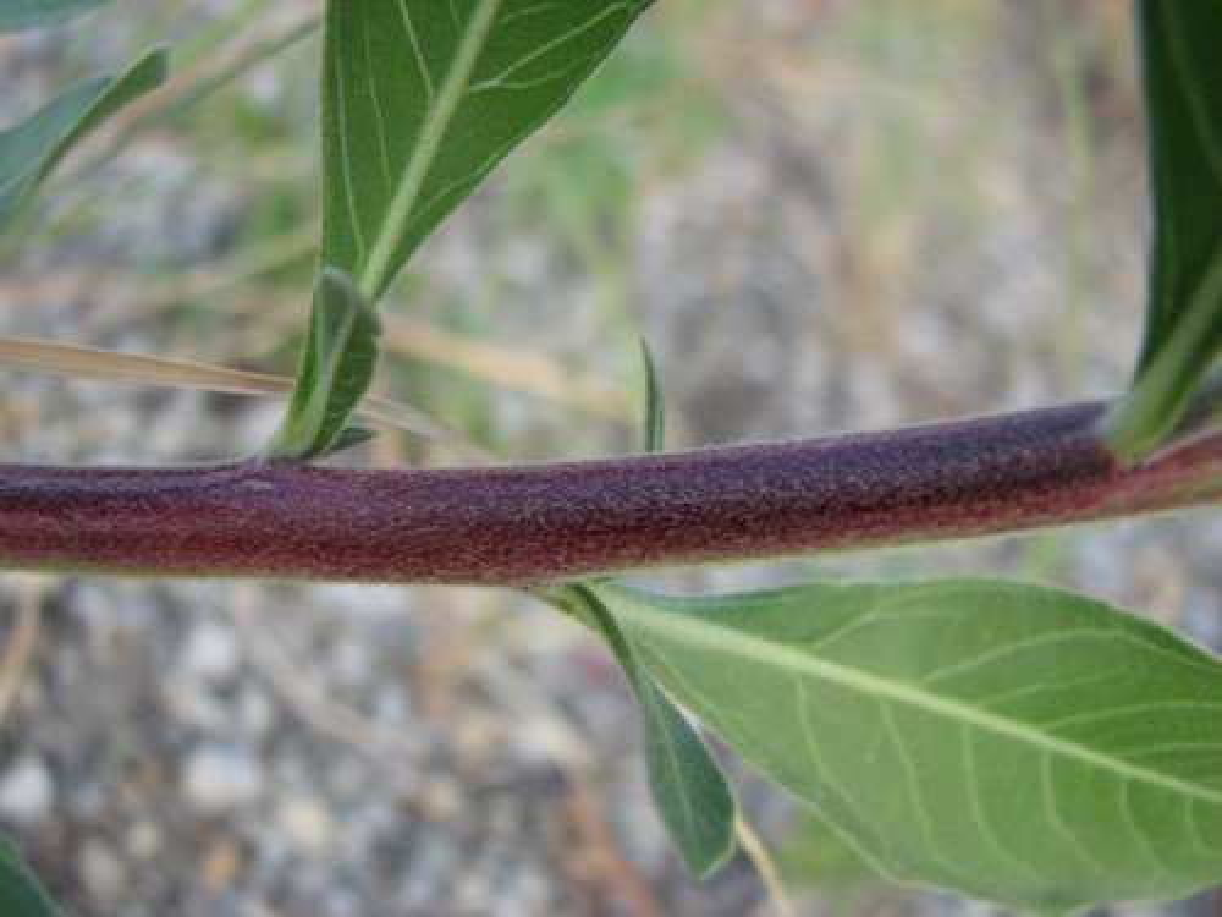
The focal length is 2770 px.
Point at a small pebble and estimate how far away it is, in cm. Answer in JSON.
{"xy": [221, 778], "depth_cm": 42.1}
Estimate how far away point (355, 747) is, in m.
0.443
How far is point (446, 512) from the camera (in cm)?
21.6
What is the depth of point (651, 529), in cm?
21.6
